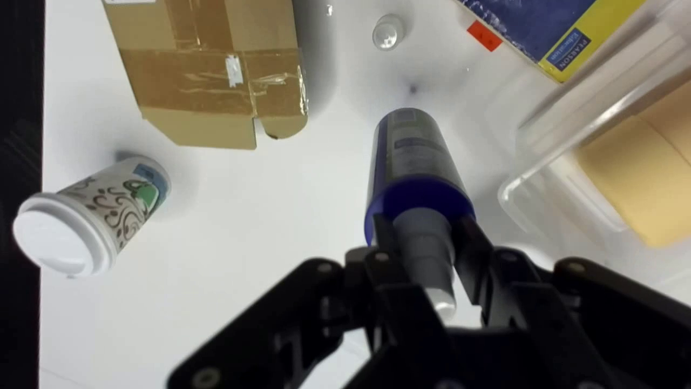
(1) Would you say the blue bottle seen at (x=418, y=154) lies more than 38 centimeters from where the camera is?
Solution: No.
